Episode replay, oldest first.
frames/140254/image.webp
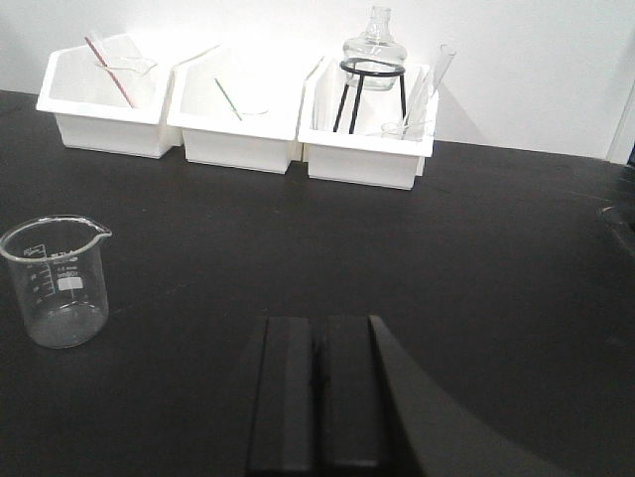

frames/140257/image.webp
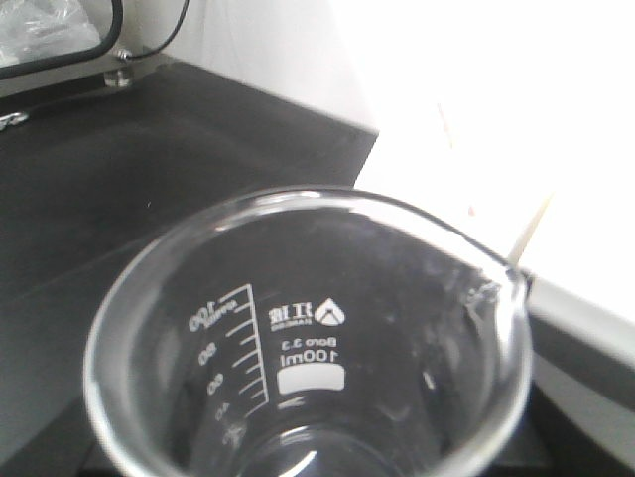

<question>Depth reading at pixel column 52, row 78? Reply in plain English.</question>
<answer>From the look of it, pixel column 52, row 78 is 29.1 inches from the camera.</answer>
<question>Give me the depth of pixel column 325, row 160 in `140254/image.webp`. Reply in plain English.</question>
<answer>The estimated depth of pixel column 325, row 160 in `140254/image.webp` from the camera is 24.4 inches.</answer>
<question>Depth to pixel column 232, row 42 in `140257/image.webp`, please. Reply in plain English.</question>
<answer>Pixel column 232, row 42 in `140257/image.webp` lies at roughly 33.3 inches from the camera.</answer>
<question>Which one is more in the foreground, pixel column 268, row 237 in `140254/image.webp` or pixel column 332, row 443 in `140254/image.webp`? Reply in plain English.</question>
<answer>In the depth comparison of pixel column 268, row 237 in `140254/image.webp` and pixel column 332, row 443 in `140254/image.webp`, the closer one is pixel column 332, row 443 in `140254/image.webp`.</answer>
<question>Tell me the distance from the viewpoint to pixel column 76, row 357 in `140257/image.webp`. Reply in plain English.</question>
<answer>Looking through the camera, pixel column 76, row 357 in `140257/image.webp` is about 14.5 inches away.</answer>
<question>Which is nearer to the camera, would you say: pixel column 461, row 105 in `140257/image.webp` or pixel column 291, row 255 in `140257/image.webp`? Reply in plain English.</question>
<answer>In the comparison between pixel column 461, row 105 in `140257/image.webp` and pixel column 291, row 255 in `140257/image.webp`, the closer to the camera is pixel column 291, row 255 in `140257/image.webp`.</answer>
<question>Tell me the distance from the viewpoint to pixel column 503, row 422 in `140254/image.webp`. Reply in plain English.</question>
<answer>The depth of pixel column 503, row 422 in `140254/image.webp` is 12.6 inches.</answer>
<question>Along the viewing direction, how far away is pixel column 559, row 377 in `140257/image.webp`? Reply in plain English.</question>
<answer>Pixel column 559, row 377 in `140257/image.webp` sits 3.5 inches from the camera.</answer>
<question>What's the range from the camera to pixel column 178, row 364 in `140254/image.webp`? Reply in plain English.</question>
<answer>The depth of pixel column 178, row 364 in `140254/image.webp` is 13.3 inches.</answer>
